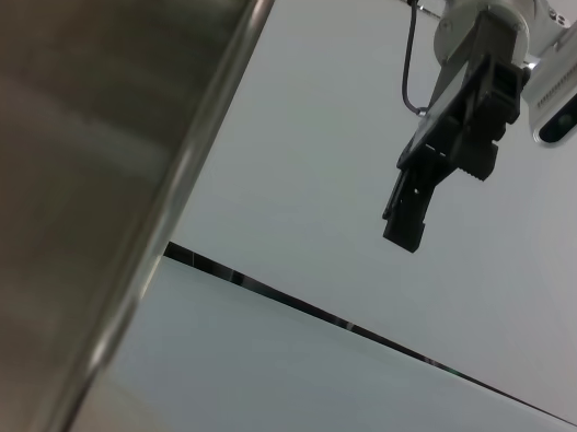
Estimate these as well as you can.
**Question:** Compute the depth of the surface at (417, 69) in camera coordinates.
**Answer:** ~0.790 m

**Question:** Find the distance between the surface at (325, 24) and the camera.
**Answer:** ~0.775 m

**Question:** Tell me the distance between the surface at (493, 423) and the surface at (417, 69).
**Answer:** ~0.505 m

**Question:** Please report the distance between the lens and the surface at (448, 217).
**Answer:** ~0.872 m

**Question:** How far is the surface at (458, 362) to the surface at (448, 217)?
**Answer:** ~0.242 m

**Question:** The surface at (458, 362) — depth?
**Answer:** ~0.975 m

